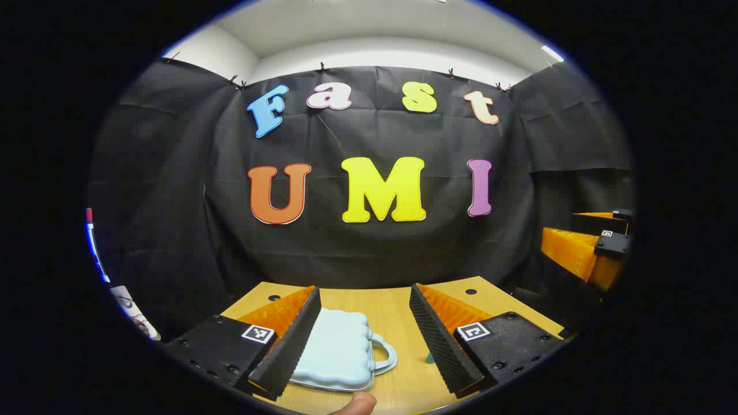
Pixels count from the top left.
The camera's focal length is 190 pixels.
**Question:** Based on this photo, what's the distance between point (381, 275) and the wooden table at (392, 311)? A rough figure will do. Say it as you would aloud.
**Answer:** Twenty-one centimetres

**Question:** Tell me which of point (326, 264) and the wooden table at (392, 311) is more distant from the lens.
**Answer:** Point (326, 264)

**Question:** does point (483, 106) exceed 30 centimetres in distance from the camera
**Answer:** Yes

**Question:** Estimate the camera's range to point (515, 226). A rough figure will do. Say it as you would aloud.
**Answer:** Seventy-three centimetres

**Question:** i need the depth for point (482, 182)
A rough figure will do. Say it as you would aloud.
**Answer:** Seventy-three centimetres

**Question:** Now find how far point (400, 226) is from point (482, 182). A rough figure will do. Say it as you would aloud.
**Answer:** Forty-six centimetres

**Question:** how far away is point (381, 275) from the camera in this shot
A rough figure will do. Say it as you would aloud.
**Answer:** Seventy-four centimetres

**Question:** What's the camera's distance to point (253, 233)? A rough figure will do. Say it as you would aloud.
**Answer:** Seventy-one centimetres

